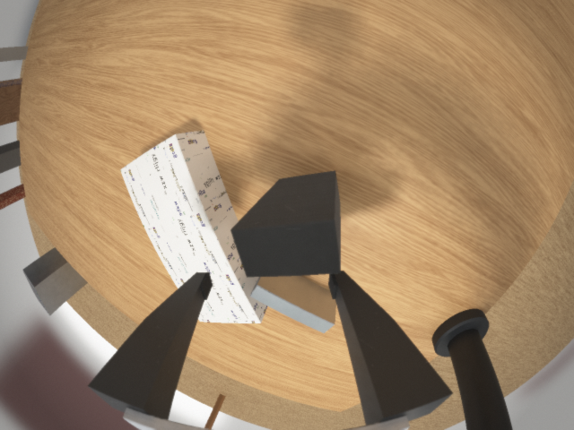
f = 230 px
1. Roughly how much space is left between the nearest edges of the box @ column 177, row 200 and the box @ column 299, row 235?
5.4 cm
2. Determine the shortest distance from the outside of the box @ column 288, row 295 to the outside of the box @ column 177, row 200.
0.4 cm
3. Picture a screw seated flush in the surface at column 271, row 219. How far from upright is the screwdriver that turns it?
90 deg
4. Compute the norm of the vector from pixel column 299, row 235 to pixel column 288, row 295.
12.6 cm
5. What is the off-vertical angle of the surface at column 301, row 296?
0 deg
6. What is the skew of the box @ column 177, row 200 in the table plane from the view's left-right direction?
72 deg
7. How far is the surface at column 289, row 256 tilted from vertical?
90 deg
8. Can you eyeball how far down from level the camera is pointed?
64 deg
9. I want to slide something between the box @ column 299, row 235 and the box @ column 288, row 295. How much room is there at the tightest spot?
6.2 cm
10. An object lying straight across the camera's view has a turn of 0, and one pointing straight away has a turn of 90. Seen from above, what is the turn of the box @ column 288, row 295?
28 deg
